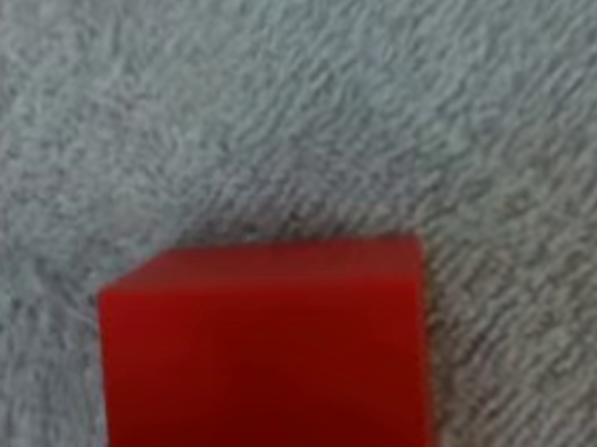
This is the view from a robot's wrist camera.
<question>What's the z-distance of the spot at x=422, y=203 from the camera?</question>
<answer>About 19.0 cm.</answer>
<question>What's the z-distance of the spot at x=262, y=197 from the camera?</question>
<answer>About 19.2 cm.</answer>
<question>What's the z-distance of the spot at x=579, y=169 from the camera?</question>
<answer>About 18.7 cm.</answer>
